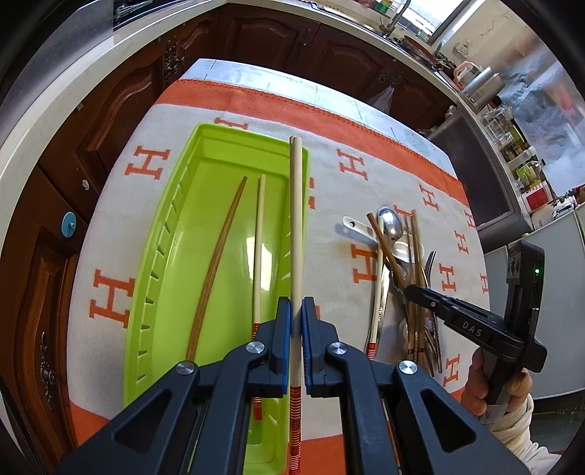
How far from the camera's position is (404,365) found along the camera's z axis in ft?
0.215

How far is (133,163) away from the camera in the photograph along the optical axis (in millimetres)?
192

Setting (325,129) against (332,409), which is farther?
(325,129)

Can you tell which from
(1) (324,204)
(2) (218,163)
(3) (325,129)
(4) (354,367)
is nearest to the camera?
(4) (354,367)

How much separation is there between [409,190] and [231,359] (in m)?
0.364

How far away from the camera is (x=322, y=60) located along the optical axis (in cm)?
65.7

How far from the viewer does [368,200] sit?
11.19 inches

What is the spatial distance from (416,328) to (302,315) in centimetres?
19.5

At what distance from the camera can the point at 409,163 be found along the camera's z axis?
364 mm

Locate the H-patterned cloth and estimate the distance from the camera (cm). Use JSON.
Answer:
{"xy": [109, 227], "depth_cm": 16.5}

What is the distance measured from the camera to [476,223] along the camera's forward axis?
64.7 centimetres

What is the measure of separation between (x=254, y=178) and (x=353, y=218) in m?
0.124

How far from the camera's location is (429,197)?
35.1cm

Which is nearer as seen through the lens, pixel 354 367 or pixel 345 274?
pixel 354 367

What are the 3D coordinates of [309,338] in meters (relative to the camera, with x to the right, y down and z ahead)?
(0.007, 0.037, 0.087)

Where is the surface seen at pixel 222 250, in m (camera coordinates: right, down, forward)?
(-0.062, 0.003, 0.197)

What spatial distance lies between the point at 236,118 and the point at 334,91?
0.831ft

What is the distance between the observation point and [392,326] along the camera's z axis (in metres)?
0.233

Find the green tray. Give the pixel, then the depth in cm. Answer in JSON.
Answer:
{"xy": [153, 256], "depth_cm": 14.7}

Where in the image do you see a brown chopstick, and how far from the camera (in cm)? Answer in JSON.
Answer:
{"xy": [215, 263], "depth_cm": 19.0}
